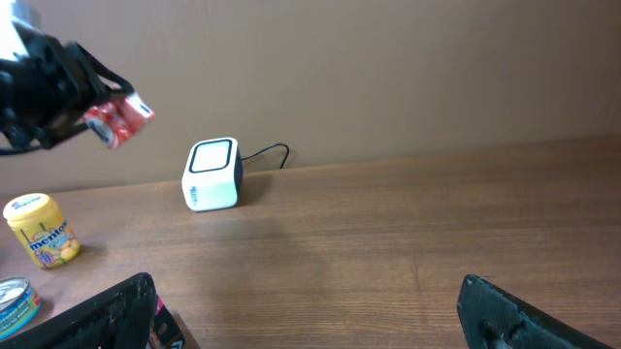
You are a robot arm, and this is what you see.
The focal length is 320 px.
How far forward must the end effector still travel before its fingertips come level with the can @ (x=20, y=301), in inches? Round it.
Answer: Approximately 7 inches
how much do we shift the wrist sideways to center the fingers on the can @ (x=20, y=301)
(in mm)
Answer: 326 millimetres left
